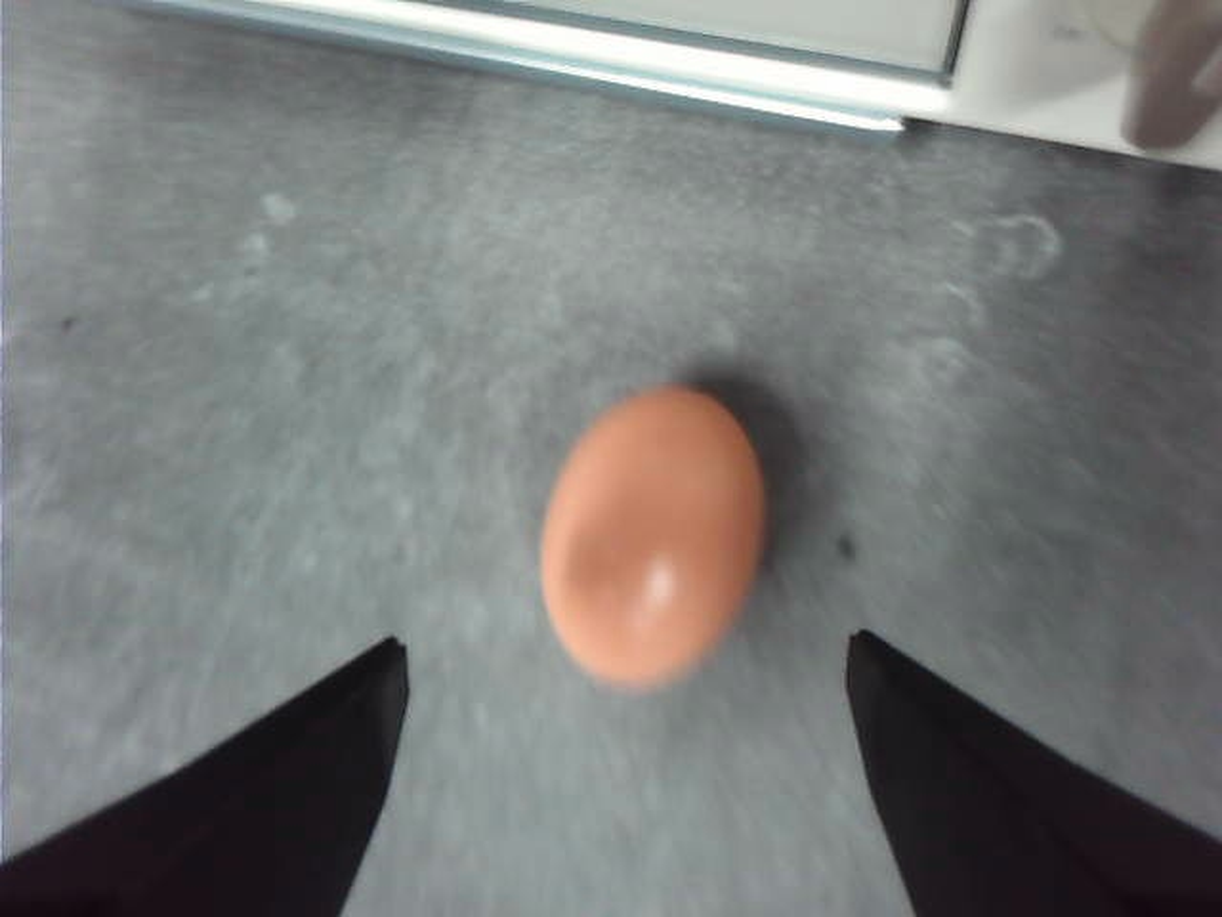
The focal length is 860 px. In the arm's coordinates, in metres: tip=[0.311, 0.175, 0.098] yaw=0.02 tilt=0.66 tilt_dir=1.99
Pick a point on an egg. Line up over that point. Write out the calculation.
Egg: at (652, 545)
Where the gripper would land: (693, 663)
Error right in the picture ≈ -0.007 m
Error up in the picture ≈ 0.021 m
Picture right, in the arm's axes = (cos(yaw), sin(yaw)) = (cos(0.02), sin(0.02)) = (1.000, 0.020)
Picture up, in the arm's axes = (-sin(yaw), cos(yaw)) = (-0.020, 1.000)
Move = error right × picture right + error up × picture up = -0.007 × (1.000, 0.020) + 0.021 × (-0.020, 1.000) = (-0.007, 0.021) m
New position = tip + move = (0.311, 0.175) + (-0.007, 0.021) = (0.304, 0.196) m
Distance to move = √((-0.007)² + 0.021²) = 0.022 m
Lined up already (within 0.02 m)? 0.022 ≥ 0.02, so no
